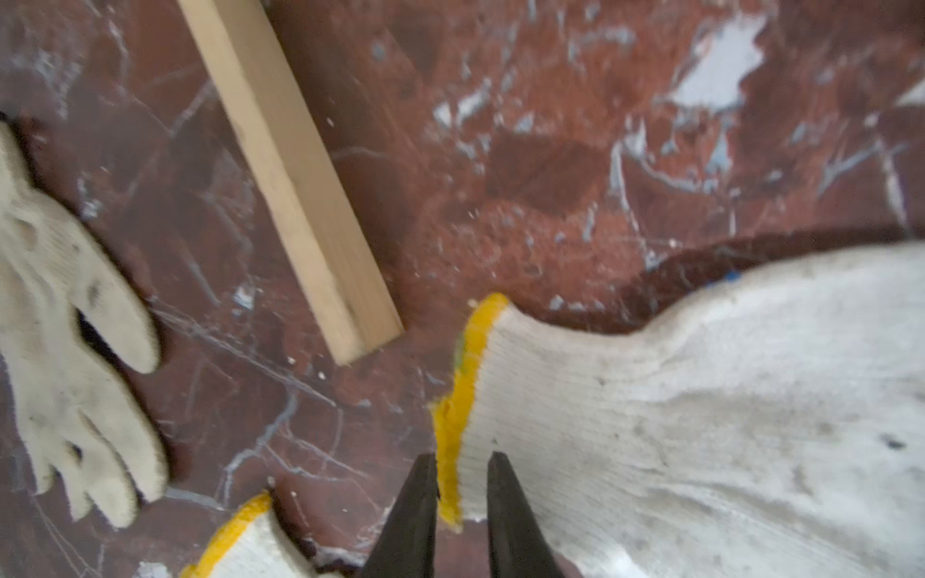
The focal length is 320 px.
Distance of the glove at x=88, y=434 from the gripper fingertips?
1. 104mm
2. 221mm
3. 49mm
2
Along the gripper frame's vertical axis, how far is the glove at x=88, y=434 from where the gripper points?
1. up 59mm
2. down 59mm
2
